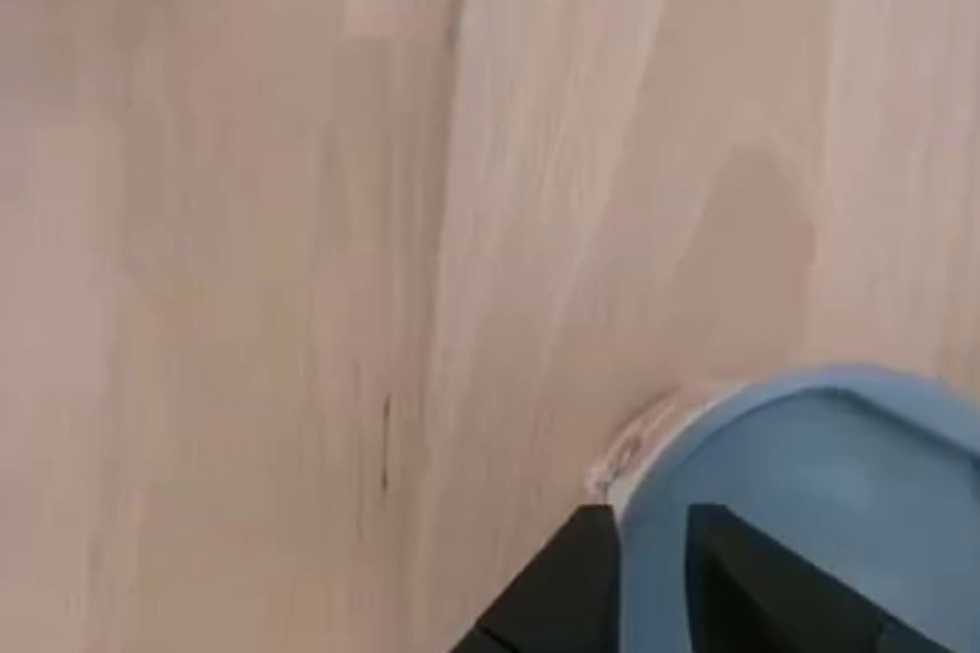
Q1. How far past the fingertips, in the pointing direction, is the small blue-grey-topped can near <844, 455>?
A1. 21 millimetres

Q2. Move the jaws to point at the small blue-grey-topped can near <844, 455>: how far each way?
A2. right by 28 millimetres, up by 4 millimetres

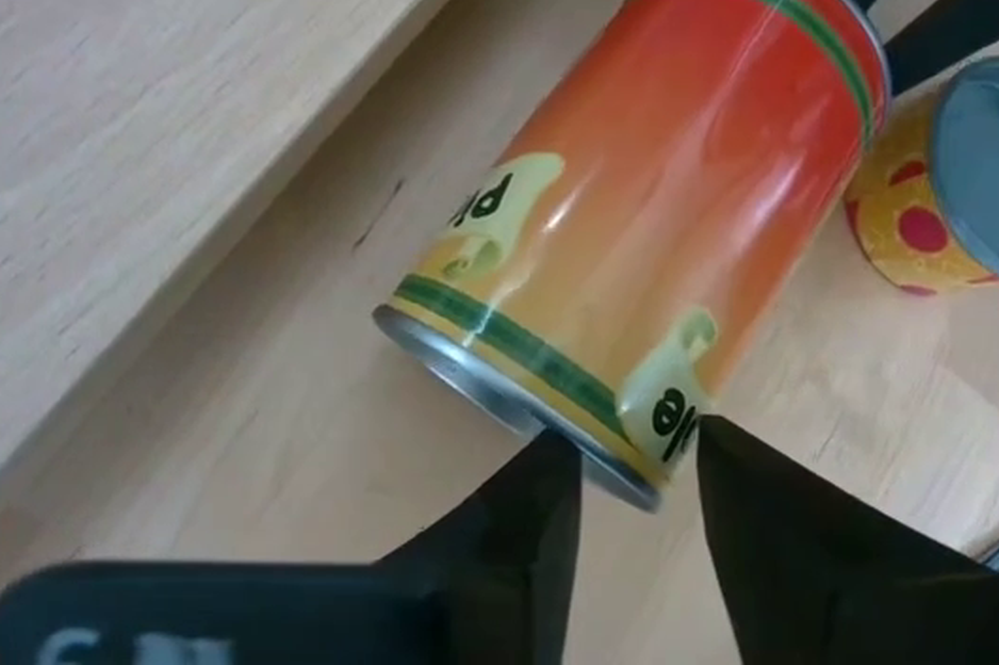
Q3. Move the jaws to point at the can near <581, 304>: how far each way?
A3. left by 10 millimetres, up by 27 millimetres

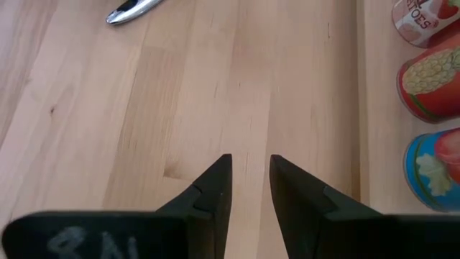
Q4. Move the jaws to point at the small can near <428, 74>: how far each way?
A4. right by 153 millimetres, up by 31 millimetres

